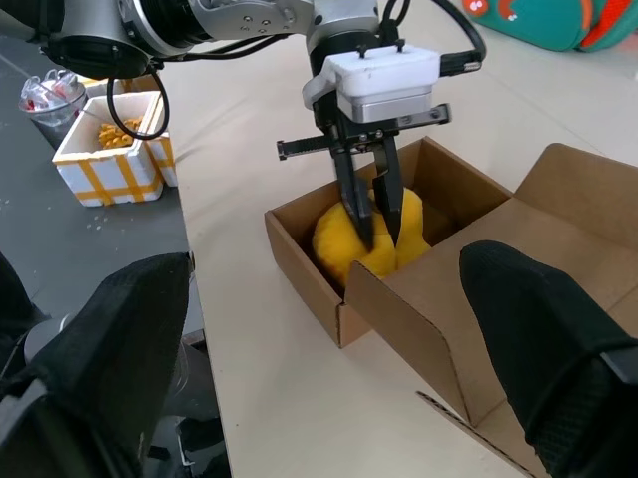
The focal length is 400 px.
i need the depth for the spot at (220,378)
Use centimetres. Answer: About 26.1 centimetres.
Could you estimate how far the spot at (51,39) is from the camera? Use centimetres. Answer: The spot at (51,39) sits about 26.4 centimetres away.
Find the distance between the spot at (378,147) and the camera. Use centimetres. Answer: The depth is 24.9 centimetres.
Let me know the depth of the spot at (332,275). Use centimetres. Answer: 26.0 centimetres from the camera.
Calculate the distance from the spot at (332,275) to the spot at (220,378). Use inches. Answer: About 4.0 inches.
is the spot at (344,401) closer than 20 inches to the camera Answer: yes
